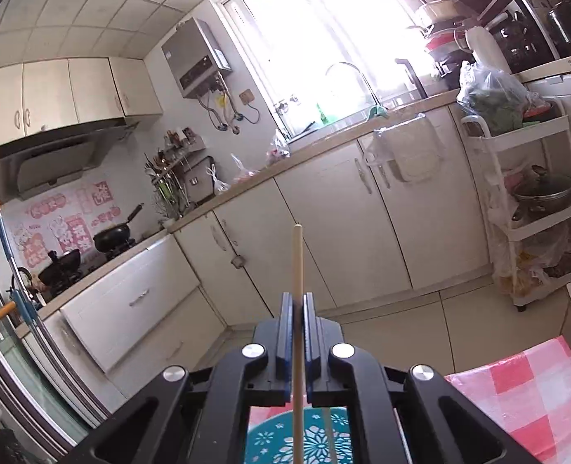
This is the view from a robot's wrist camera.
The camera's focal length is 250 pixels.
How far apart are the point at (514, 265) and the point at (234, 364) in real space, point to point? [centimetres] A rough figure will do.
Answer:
93
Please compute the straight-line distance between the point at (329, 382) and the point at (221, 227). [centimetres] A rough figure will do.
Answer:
121
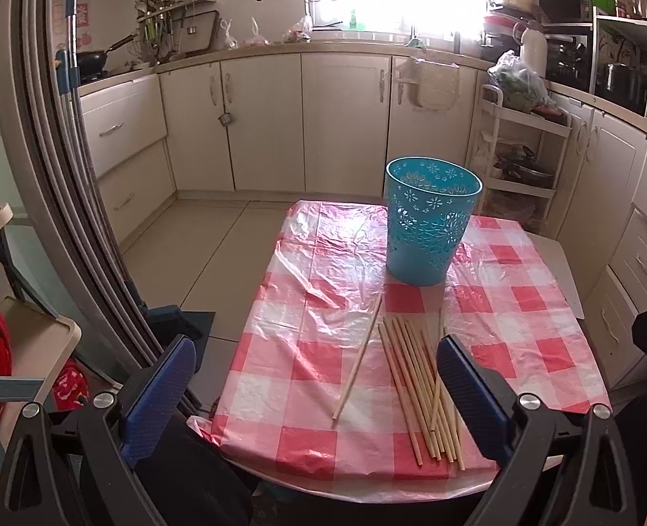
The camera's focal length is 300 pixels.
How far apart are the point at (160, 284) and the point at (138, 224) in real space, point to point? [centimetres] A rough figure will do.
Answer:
41
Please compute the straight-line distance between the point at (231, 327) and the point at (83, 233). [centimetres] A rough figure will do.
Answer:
65
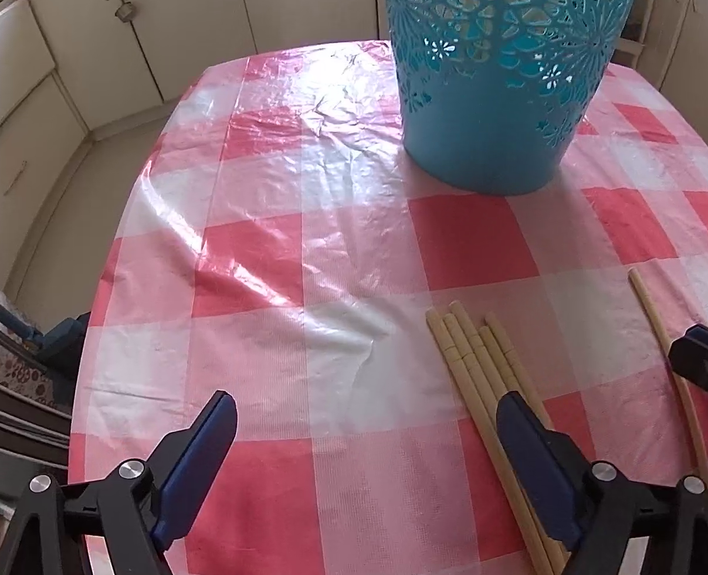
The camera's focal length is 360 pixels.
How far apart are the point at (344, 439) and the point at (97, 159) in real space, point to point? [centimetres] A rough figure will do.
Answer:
140
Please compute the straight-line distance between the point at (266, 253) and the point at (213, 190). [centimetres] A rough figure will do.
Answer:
6
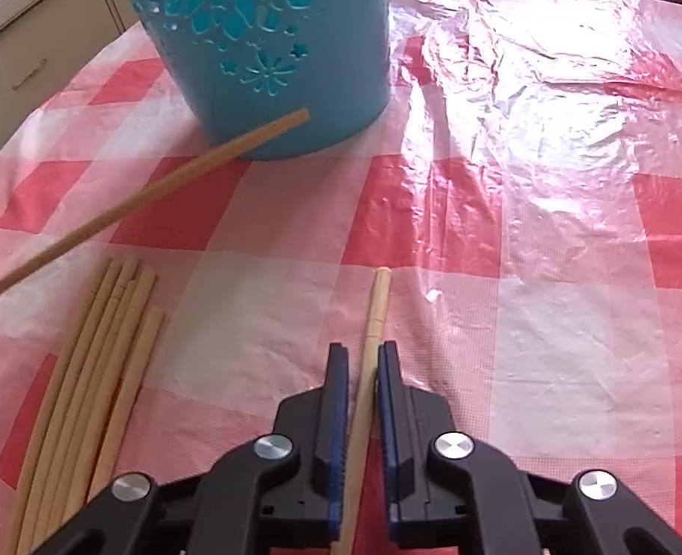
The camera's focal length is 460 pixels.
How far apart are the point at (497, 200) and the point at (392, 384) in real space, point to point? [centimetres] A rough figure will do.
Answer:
9
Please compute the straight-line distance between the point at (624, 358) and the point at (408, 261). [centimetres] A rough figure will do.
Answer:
8
